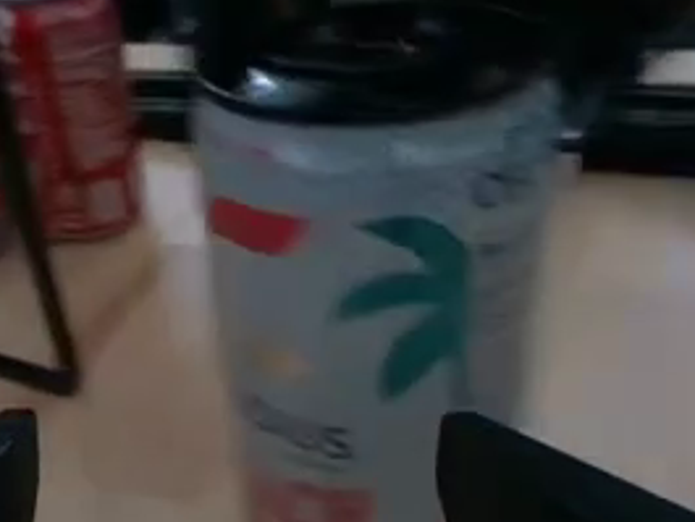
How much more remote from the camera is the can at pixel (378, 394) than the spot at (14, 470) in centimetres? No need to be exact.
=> Around 6 centimeters deeper.
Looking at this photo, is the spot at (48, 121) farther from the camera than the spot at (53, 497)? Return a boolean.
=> True
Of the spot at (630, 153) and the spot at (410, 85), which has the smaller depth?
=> It looks like the spot at (410, 85) is nearer.
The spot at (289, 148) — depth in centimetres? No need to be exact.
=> Around 13 centimeters.
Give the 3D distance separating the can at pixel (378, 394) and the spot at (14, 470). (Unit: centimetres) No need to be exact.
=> ~7 centimeters
